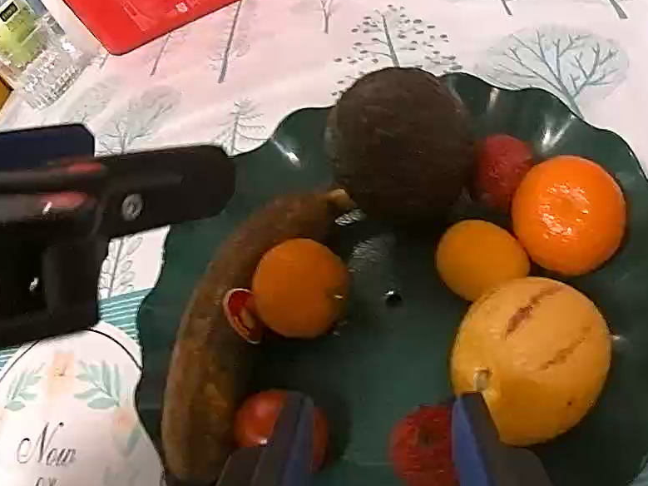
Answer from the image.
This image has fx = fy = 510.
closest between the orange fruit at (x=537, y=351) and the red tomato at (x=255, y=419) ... orange fruit
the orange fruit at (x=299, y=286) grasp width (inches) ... 1.5
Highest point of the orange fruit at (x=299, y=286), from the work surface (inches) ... 1.7
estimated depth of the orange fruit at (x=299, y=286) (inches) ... 7.6
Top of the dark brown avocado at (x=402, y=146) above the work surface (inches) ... 2.9
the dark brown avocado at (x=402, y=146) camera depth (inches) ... 7.3
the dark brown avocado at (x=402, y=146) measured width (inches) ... 2.5
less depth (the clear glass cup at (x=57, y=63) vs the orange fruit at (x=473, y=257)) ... orange fruit
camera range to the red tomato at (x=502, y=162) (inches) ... 8.0
